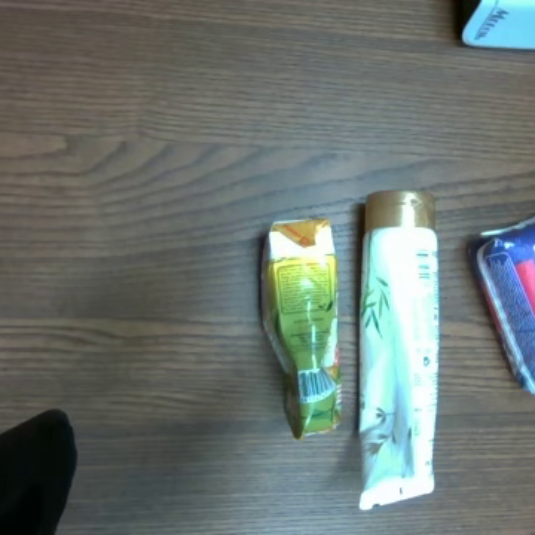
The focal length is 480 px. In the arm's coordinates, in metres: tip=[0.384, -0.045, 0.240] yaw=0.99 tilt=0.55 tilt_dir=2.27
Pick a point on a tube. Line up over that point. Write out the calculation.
Tube: pixel (400, 244)
Going straight down, the gripper lands at: (254, 341)
Error right in the image ≈ 0.089 m
Error up in the image ≈ 0.065 m
Image right, in the arm's axes = (cos(yaw), sin(yaw)) = (cos(0.99), sin(0.99)) = (0.549, 0.836)
Image up, in the arm's axes = (-sin(yaw), cos(yaw)) = (-0.836, 0.549)
Move = error right * image right + error up * image up = 0.089 * (0.549, 0.836) + 0.065 * (-0.836, 0.549) = (-0.005, 0.110) m
New position = tip + move = (0.384, -0.045) + (-0.005, 0.110) = (0.379, 0.065) m
Length of the move = sqrt((-0.005)^2 + 0.110^2) = 0.110 m
Lined up already (within 0.02 m)? 0.110 >= 0.02, so no
